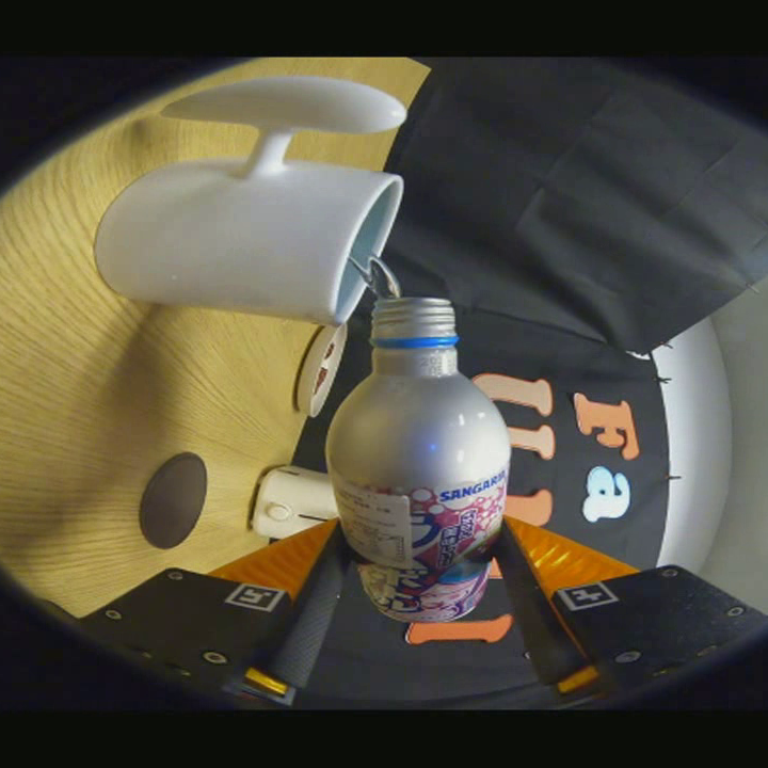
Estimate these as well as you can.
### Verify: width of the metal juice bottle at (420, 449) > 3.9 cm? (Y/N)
Y.

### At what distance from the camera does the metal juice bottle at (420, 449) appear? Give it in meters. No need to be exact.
0.10 m.

